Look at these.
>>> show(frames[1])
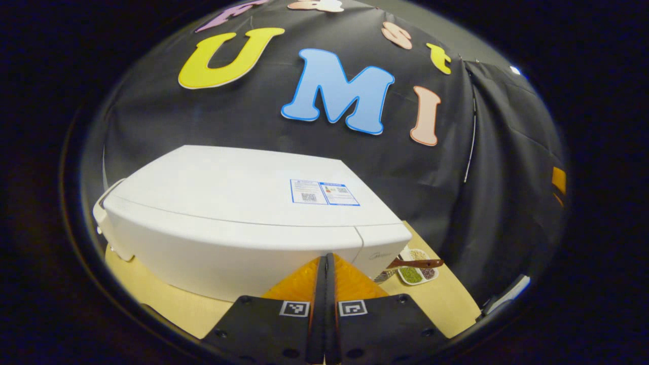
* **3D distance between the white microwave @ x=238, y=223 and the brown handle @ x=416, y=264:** 0.318 meters.
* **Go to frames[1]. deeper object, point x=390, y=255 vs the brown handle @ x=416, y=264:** The brown handle @ x=416, y=264.
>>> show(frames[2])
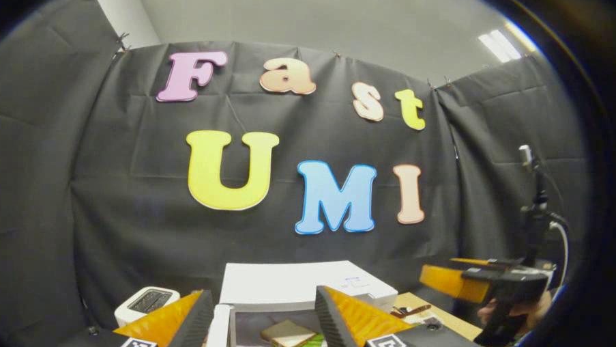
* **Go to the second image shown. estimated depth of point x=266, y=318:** 0.557 meters.
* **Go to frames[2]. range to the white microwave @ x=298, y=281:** 0.499 meters.
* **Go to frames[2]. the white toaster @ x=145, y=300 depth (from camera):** 0.359 meters.
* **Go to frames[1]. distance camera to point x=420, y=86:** 0.494 meters.
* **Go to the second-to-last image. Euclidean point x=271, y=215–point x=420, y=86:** 0.792 meters.
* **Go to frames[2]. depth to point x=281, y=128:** 0.886 meters.
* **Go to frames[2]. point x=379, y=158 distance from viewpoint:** 1.019 meters.
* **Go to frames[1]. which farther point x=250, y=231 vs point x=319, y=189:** Point x=319, y=189.
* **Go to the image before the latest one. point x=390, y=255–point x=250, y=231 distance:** 0.164 meters.
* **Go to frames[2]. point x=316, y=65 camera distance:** 1.038 meters.
